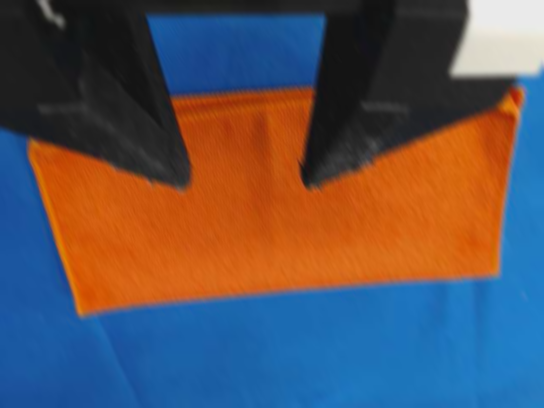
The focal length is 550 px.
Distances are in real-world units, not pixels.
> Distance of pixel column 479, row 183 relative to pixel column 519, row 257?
8.1 cm
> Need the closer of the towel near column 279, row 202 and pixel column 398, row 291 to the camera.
the towel near column 279, row 202
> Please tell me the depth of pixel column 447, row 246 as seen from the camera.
36.8 cm
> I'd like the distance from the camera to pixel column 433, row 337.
42.9 cm
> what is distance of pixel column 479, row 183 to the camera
34.5 cm
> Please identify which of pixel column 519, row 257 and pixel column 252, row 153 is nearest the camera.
pixel column 252, row 153
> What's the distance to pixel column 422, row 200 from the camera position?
34.7 cm
